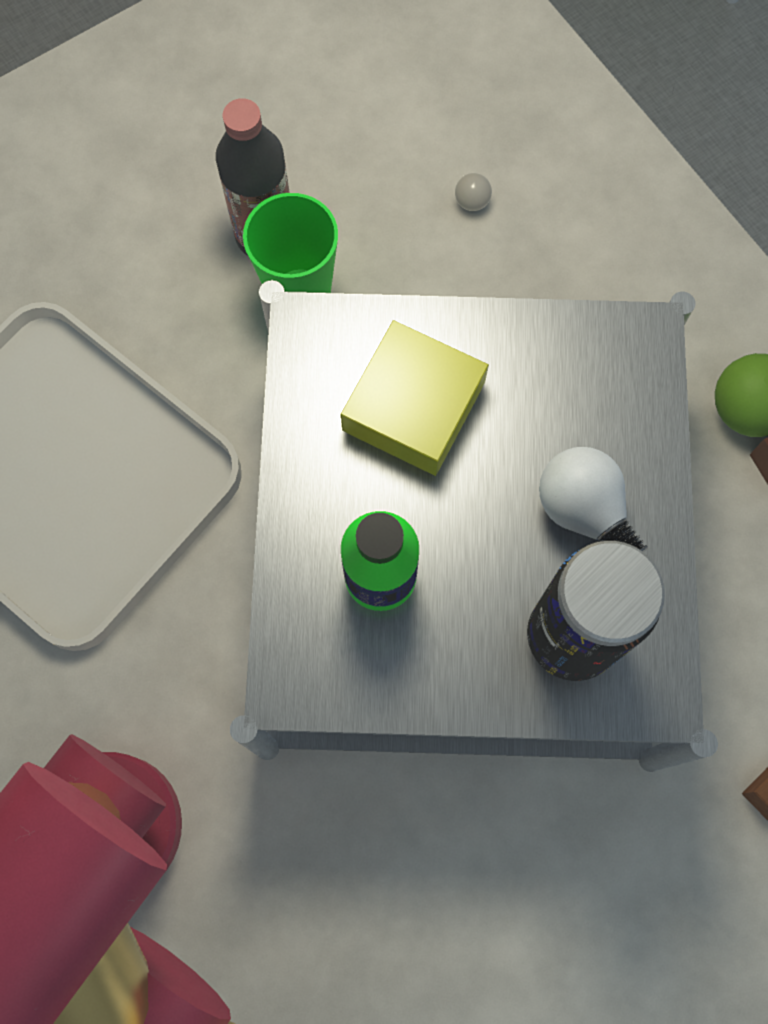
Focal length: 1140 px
What's the depth of the bottle at (248,163) in this frame? Measure in inches. Leave out the unit.

36.6

For this image, determine the depth of the cup at (293,242). Measure in inches. Leave out the unit.

40.2

Depth of pixel (106,399) from the viewer? Measure in inches. Leave out the unit.

40.4

What depth would a depth sensor at the camera report for the tray at (94,478)? Measure in inches. Leave out the unit.

39.6

Measure how far the ball at (473,191) and the cup at (293,242) are from each other. Measure in inches. Leave out the unit.

6.9

distance from camera to the ball at (473,191)? Measure in inches. Leave out the unit.

41.4

Pick the farther one: pixel (314,568) or pixel (699,445).

pixel (699,445)

How far from the camera would you say pixel (455,739) is? Measure in inches. Leave out the unit.

36.8

